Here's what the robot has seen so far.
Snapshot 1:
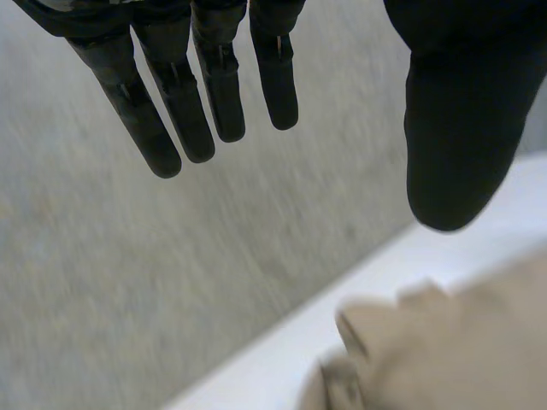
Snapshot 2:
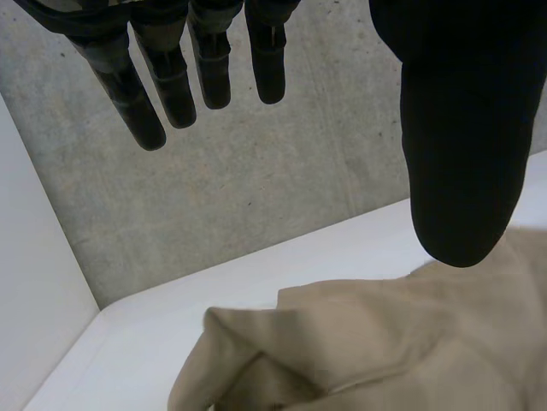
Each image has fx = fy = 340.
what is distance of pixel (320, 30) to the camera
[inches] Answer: Depth: 25.9 inches.
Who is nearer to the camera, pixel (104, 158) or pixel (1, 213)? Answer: Pixel (1, 213), by the look of it.
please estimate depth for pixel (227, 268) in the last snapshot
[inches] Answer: 26.4 inches, roughly.
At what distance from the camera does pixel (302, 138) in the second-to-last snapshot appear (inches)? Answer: Around 27.4 inches.
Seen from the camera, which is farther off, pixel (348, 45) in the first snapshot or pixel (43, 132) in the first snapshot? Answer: Pixel (348, 45) in the first snapshot sits farther back.
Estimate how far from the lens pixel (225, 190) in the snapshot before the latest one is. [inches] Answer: About 25.4 inches from the camera.
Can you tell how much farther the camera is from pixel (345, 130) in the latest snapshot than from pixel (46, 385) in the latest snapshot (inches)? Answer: Around 9.3 inches, I think.
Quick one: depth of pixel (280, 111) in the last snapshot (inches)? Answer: Close to 26.5 inches.
